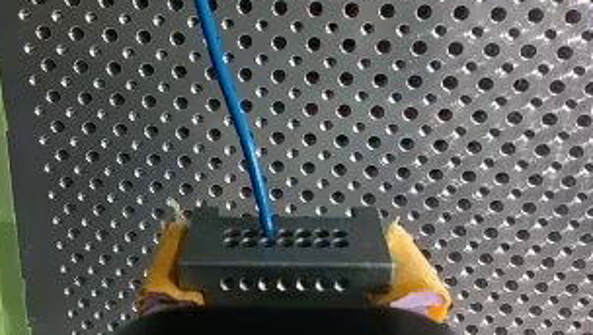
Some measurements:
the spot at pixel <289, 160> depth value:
37.2 cm.
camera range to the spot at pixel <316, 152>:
36.9 cm.
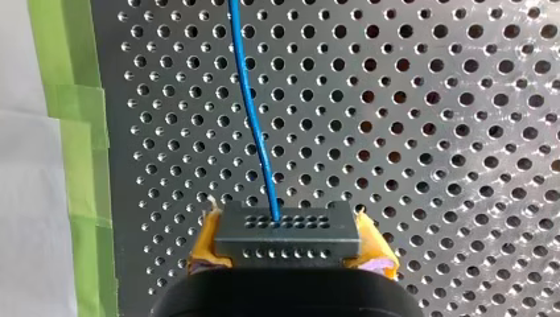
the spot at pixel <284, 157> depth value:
28.4 cm.
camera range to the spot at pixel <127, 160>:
30.9 cm.
